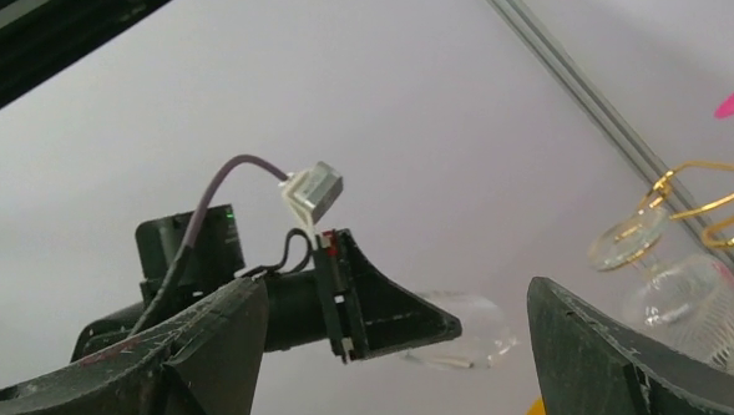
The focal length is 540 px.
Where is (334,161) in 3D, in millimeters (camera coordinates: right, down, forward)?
(-48, -71, 840)

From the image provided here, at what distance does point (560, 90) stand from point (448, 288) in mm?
391

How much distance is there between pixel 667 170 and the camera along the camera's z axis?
2.839 ft

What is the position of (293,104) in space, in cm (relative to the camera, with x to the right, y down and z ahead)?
(-11.2, -16.0, 85.0)

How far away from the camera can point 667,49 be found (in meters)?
0.722

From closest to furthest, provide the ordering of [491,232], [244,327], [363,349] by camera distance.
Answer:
[244,327], [363,349], [491,232]

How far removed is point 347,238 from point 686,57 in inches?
22.87

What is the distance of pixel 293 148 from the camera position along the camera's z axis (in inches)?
33.00

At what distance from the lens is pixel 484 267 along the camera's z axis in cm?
83.4

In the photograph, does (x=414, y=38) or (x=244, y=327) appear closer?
(x=244, y=327)

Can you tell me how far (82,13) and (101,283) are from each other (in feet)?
6.517

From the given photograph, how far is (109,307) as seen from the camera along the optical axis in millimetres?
775

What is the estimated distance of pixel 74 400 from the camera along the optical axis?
70mm

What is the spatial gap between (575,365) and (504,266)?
29.77 inches

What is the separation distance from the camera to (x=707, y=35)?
658mm

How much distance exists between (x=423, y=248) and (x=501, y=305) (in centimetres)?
15.2

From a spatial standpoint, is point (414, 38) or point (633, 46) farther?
point (414, 38)

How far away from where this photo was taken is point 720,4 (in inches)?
24.34

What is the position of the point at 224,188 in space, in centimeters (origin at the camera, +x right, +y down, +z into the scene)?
(-20.9, -2.7, 81.8)

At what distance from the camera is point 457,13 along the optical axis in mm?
905

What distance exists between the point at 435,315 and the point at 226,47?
611mm

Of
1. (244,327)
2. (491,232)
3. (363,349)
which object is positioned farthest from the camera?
(491,232)

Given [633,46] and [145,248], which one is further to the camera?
[633,46]
